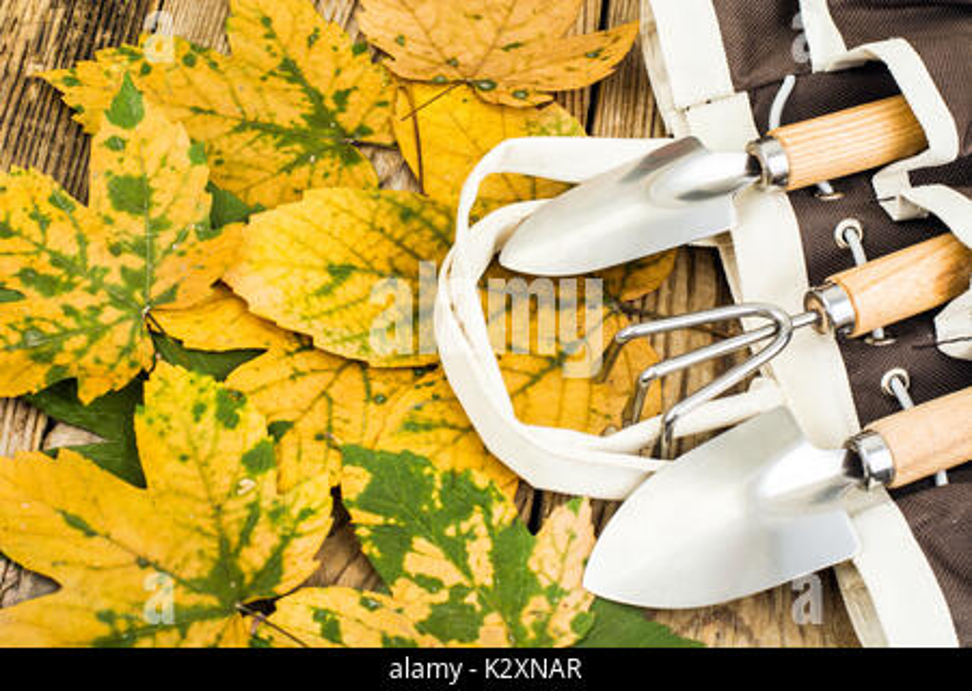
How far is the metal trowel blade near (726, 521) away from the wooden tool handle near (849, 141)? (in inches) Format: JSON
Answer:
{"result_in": 8.8}
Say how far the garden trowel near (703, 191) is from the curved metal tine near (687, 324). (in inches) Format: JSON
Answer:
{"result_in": 3.3}
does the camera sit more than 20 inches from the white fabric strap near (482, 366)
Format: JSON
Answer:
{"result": true}
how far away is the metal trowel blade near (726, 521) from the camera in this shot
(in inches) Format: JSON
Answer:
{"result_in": 28.6}
